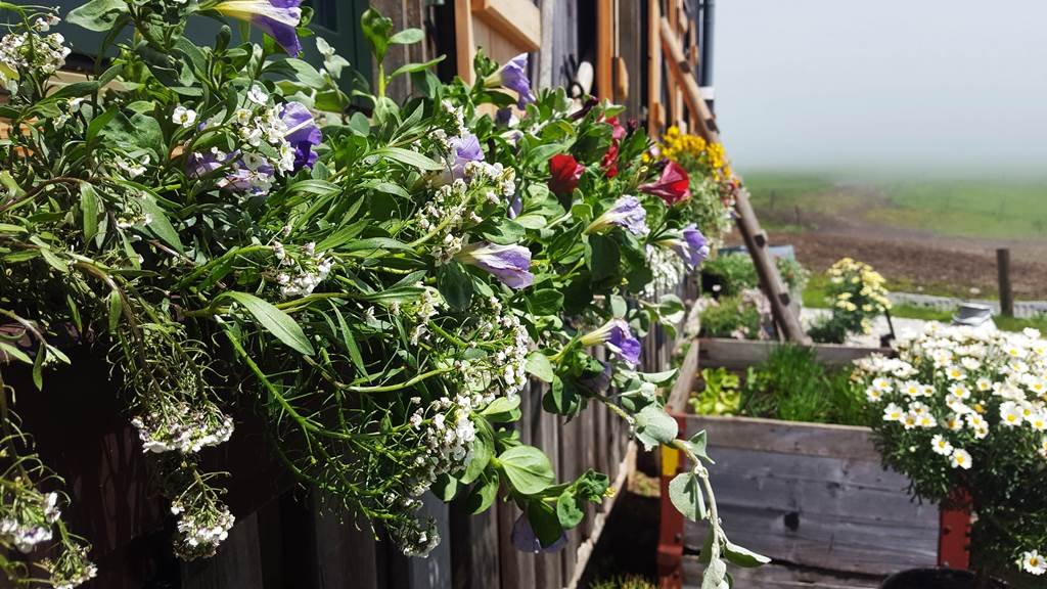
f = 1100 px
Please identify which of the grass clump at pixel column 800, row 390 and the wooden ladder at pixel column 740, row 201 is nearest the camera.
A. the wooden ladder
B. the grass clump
B
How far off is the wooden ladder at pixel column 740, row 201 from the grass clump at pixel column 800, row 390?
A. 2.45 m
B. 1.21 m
B
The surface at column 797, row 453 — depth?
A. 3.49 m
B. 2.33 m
B
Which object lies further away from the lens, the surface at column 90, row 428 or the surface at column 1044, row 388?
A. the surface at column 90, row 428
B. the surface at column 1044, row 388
B
